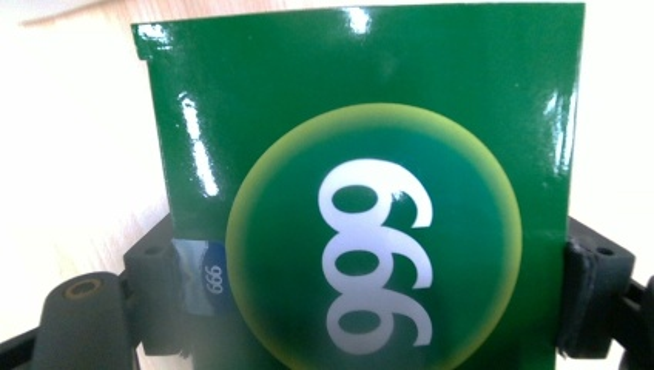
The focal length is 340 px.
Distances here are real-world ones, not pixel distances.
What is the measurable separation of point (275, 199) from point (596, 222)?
0.134m

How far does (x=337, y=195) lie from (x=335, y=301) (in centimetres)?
2.3

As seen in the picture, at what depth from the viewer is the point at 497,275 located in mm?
69

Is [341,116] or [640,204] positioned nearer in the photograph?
[341,116]

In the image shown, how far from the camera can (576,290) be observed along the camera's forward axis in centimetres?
6.8

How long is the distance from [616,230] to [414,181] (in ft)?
0.394

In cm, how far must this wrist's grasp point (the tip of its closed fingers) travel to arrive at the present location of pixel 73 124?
11.1

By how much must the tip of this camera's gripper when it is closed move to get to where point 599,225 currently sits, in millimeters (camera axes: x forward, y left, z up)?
(19, -99, -10)

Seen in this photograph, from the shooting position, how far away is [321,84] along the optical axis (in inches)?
2.45

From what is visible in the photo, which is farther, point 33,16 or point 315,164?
point 33,16

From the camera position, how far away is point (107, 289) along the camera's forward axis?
65 mm

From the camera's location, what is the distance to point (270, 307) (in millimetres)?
72

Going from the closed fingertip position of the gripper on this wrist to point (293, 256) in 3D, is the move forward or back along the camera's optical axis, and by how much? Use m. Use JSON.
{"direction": "back", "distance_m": 0.043}

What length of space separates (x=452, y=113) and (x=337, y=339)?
0.172 feet

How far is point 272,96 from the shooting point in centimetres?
6.3

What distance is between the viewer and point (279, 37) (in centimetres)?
6.1

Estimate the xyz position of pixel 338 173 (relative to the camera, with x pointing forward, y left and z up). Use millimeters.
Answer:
(65, -2, 2)

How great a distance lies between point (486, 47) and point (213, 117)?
5.2 cm

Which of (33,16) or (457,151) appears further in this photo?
(33,16)

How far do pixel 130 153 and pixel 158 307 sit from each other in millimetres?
80

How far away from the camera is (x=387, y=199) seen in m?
0.066

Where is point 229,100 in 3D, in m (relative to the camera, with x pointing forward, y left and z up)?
(0.064, 0.019, 0.016)

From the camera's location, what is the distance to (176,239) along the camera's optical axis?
0.071 metres

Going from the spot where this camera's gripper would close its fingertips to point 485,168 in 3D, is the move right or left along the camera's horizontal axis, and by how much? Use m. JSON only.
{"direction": "right", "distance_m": 0.022}

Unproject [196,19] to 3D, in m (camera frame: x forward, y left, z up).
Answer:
(0.061, 0.024, 0.030)
